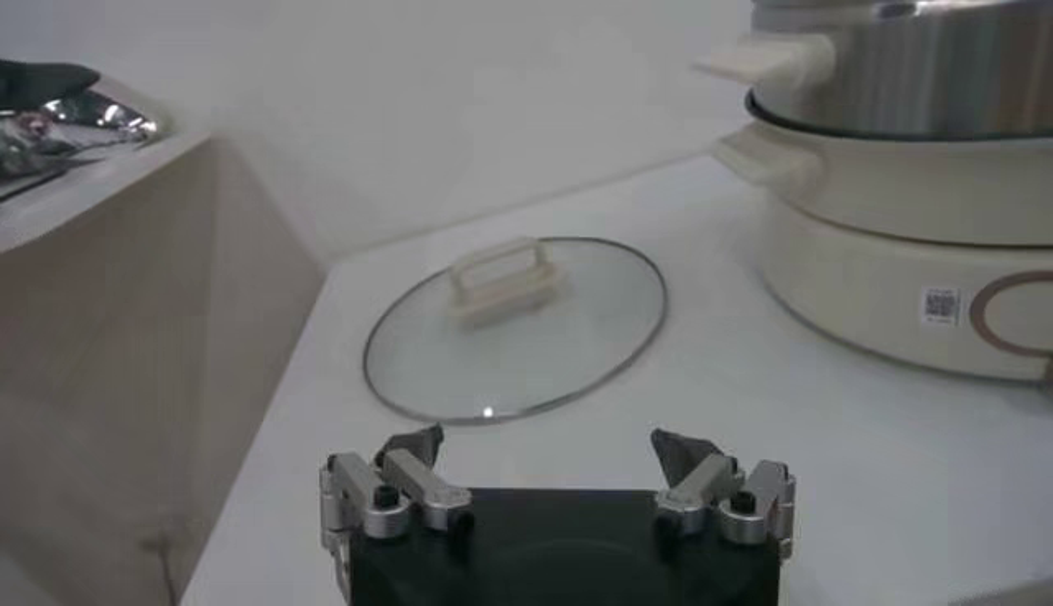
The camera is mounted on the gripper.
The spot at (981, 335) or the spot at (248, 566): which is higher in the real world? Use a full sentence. Of the spot at (981, 335) and the spot at (248, 566), the spot at (981, 335) is higher.
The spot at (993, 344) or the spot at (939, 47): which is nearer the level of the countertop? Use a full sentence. Of the spot at (993, 344) and the spot at (939, 47), the spot at (993, 344) is lower.
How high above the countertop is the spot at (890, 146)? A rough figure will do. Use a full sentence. The spot at (890, 146) is 6 in above the countertop.
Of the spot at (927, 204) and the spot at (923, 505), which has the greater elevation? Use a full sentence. The one that's higher is the spot at (927, 204).
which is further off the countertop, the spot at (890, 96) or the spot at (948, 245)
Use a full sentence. Of the spot at (890, 96) and the spot at (948, 245), the spot at (890, 96) is higher.
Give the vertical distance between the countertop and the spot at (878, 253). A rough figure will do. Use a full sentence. The spot at (878, 253) is 3 in above the countertop.
